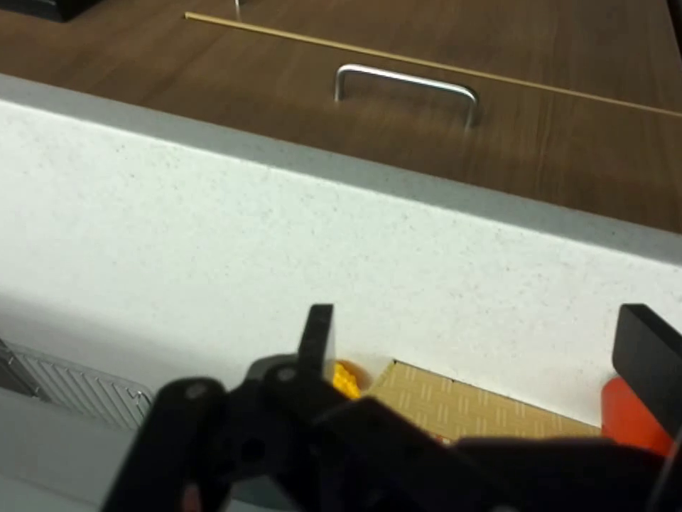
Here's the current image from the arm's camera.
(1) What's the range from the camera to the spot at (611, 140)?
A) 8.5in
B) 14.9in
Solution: B
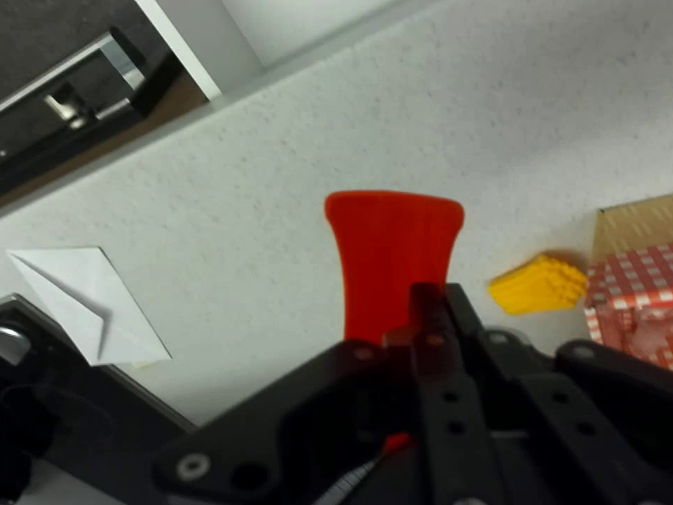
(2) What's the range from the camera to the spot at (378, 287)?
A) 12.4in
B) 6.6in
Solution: B
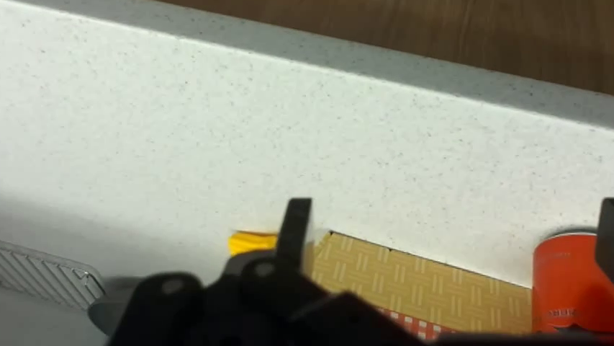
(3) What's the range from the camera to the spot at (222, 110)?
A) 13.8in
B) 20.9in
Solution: A
